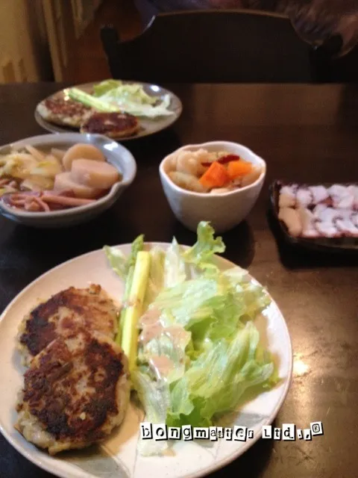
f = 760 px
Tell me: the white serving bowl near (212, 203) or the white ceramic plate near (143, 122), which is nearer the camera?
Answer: The white serving bowl.
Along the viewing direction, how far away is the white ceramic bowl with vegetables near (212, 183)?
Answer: 84.0 centimeters.
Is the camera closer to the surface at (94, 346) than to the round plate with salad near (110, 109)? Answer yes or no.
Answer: Yes.
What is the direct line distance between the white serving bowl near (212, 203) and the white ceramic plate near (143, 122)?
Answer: 30.4 centimeters.
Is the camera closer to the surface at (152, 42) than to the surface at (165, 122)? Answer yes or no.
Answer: No.
